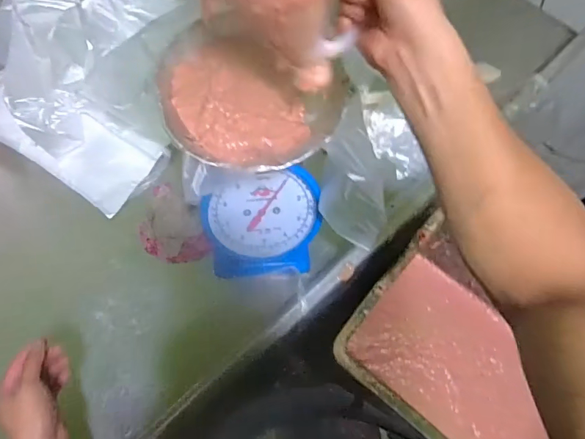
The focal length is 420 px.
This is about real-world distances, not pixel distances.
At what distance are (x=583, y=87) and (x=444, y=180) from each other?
154.8cm

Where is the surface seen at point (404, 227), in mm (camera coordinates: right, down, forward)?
(206, 19, 827)

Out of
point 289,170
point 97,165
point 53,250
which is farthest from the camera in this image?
point 97,165

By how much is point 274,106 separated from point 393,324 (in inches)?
28.58

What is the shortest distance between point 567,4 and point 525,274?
152.3 centimetres

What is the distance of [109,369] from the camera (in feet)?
2.314

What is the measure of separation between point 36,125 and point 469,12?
1.096m

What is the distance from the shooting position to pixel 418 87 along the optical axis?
40.7 cm

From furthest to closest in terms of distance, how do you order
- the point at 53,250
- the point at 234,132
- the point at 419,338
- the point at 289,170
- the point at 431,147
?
1. the point at 419,338
2. the point at 53,250
3. the point at 289,170
4. the point at 234,132
5. the point at 431,147

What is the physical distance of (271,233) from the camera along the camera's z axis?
2.483ft

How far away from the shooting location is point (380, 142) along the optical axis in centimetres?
89.3

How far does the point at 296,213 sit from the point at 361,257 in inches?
5.38

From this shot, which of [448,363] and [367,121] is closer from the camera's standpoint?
[367,121]

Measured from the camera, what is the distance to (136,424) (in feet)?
2.172

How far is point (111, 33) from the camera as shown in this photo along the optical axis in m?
0.958

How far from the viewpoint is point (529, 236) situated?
1.275ft

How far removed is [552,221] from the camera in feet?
1.274

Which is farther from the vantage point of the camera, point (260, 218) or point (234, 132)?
point (260, 218)

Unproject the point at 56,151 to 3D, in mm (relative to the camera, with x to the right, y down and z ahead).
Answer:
(-493, -141, 847)

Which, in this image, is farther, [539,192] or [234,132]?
[234,132]

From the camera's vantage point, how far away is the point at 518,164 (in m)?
0.393

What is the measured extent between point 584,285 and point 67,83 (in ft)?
2.913

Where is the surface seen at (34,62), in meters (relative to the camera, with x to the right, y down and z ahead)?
(-0.509, -0.307, 0.807)
